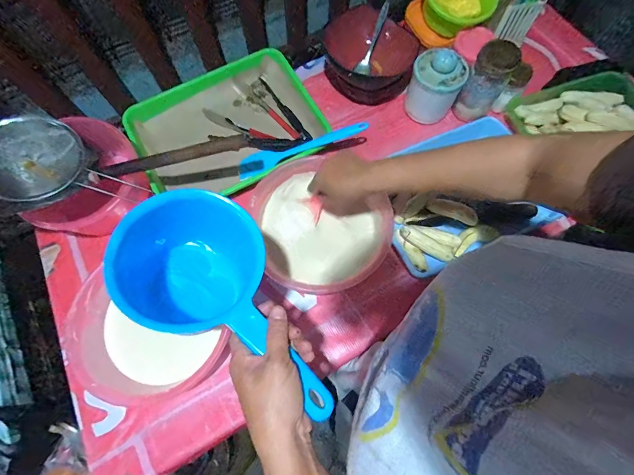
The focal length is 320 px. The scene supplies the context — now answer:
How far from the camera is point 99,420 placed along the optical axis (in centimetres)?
50.2

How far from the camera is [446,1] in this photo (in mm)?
659

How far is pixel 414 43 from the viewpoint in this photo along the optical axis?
655 millimetres

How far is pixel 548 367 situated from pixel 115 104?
131.8cm

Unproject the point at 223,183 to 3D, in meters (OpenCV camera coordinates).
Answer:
(-0.186, -0.107, 0.644)

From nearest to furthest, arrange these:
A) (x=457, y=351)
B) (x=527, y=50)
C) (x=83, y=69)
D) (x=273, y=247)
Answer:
(x=457, y=351), (x=273, y=247), (x=527, y=50), (x=83, y=69)

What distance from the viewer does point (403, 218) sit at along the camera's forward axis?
585 mm

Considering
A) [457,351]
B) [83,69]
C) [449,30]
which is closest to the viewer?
[457,351]

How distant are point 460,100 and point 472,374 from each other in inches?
23.55

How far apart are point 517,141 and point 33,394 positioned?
849 millimetres

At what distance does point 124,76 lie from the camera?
1060 millimetres

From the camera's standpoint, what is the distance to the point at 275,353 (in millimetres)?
270

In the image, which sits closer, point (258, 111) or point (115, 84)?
point (258, 111)

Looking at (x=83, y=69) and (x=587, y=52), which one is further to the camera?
(x=83, y=69)

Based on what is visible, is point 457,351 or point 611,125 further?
point 611,125

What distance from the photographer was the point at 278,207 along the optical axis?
0.567 m

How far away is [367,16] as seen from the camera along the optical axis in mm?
1216

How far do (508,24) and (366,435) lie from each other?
0.817 m

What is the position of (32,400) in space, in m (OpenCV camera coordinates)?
(-0.502, 0.287, 0.568)

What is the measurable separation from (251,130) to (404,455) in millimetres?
600

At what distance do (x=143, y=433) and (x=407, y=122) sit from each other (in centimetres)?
73.8

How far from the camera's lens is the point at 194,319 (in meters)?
0.292

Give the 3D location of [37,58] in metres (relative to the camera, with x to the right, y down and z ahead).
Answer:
(-0.808, -0.518, 0.934)
